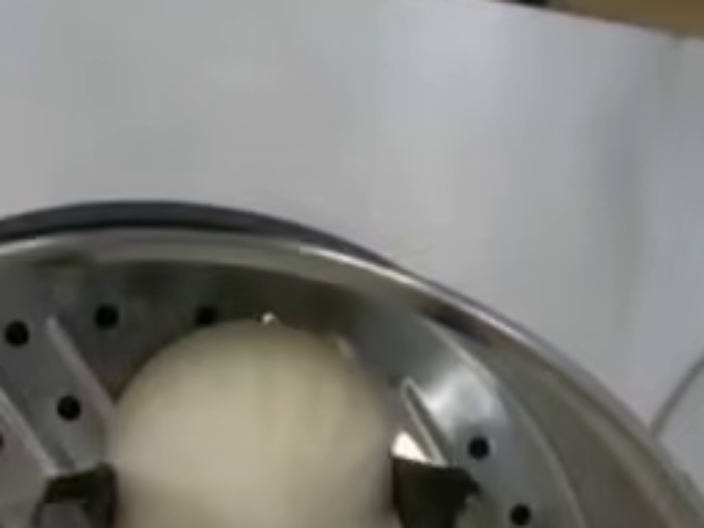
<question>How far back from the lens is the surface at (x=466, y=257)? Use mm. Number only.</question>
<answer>421</answer>
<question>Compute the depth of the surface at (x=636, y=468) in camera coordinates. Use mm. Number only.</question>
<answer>202</answer>
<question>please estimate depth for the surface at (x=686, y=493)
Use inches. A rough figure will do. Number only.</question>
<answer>8</answer>
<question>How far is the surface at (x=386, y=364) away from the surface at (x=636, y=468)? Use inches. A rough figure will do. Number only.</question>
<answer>3</answer>
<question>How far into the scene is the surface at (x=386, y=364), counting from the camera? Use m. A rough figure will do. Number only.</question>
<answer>0.26</answer>
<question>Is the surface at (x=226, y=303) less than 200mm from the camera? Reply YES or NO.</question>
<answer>NO</answer>
